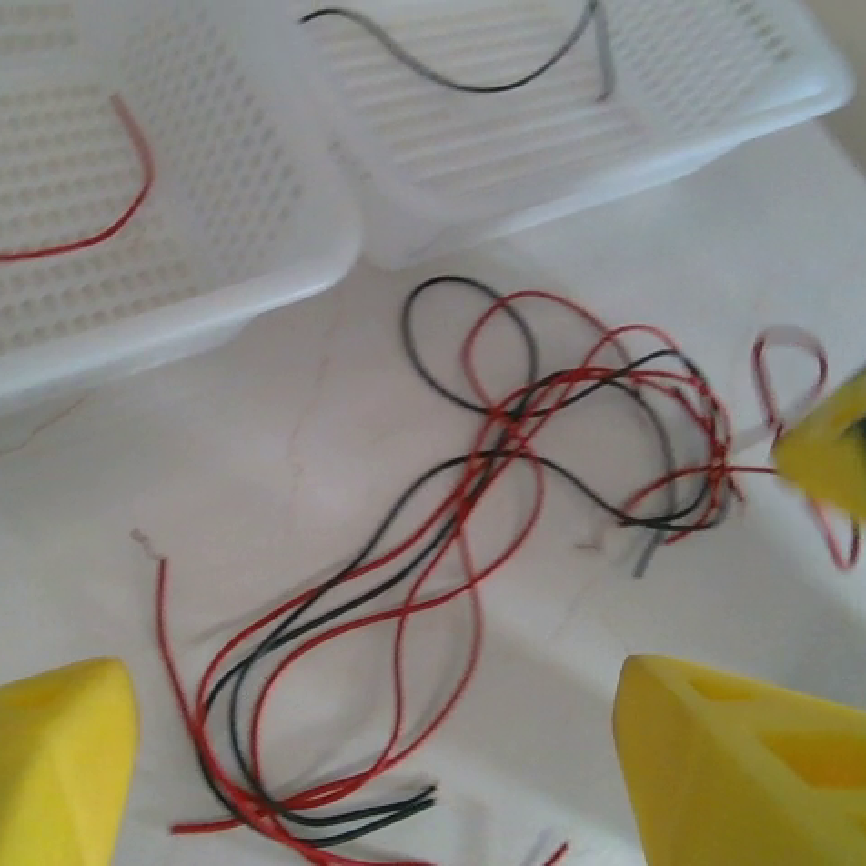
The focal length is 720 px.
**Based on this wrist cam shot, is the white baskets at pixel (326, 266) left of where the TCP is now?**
yes

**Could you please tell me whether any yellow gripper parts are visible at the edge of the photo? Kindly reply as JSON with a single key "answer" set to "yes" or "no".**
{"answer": "yes"}

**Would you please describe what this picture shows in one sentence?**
A tangle of red and black wires lies on a pale surface beside two white perforated baskets that each hold some wire, with yellow gripper parts at the edges of the view.

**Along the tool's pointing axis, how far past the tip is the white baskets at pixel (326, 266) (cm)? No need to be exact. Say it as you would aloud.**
twenty centimetres

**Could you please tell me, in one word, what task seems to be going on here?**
Sorting

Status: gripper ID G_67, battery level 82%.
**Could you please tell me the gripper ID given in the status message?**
The gripper ID is G_67.

